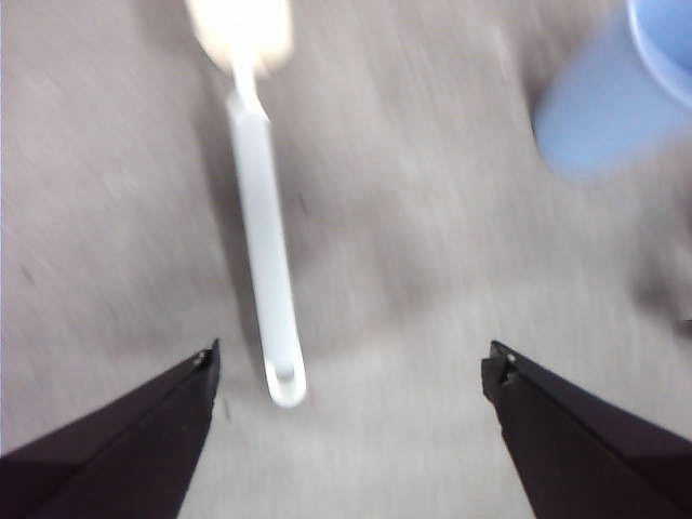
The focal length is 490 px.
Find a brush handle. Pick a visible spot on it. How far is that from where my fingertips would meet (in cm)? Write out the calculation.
Where the fingertips would meet: pixel (353, 359), depth ≈ 13.3 cm
Brush handle: pixel (251, 134), depth ≈ 26.7 cm
Forward = object depth − fingertip depth = 26.7 − 13.3 = 13.4 cm
Right of the fingertips ≈ -5.6 cm
Down from the fingertips ≈ -9.5 cm
Straight-line distance = √(forward² + right² + down²) = √(13.4² + (-5.6)² + (-9.5)²) = 17.4 cm
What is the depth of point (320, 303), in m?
0.272
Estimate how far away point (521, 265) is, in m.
0.297
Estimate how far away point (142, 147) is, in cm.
28.1
